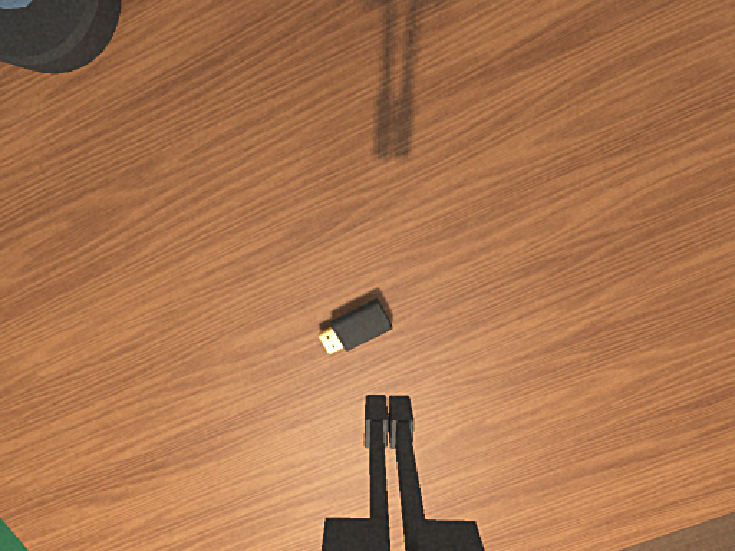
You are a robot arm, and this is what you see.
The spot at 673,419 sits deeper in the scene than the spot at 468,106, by 2 in.
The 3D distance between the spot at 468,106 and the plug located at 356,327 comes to 6 in.
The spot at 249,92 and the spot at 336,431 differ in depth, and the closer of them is the spot at 249,92.
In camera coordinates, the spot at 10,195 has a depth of 9 in.
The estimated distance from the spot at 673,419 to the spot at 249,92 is 14 in.
